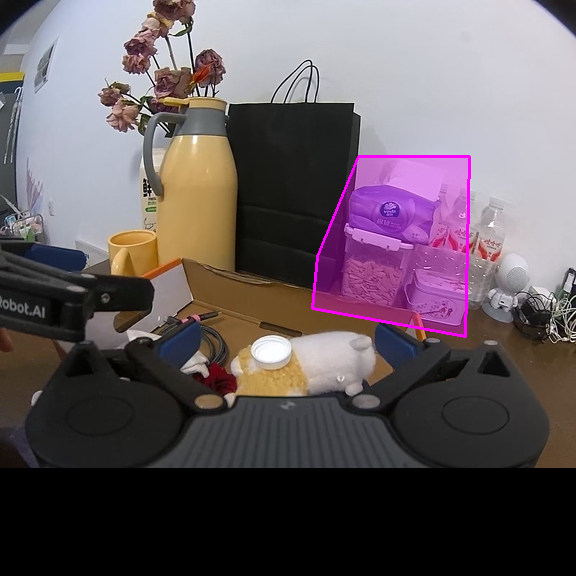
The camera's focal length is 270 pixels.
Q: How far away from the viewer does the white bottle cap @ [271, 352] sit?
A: 19.0 centimeters
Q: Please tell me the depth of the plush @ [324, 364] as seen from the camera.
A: 19.5 centimeters
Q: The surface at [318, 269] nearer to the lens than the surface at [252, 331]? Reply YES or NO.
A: NO
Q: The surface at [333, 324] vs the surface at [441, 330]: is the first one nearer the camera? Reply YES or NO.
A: YES
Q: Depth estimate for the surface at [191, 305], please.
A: 37.6 centimeters
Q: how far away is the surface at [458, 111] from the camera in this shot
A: 38.4 centimeters
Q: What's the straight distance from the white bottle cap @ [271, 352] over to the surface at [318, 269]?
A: 29.3 centimeters
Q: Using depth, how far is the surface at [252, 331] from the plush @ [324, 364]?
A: 16.6 centimeters
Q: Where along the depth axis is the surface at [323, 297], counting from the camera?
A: 31.6 centimeters
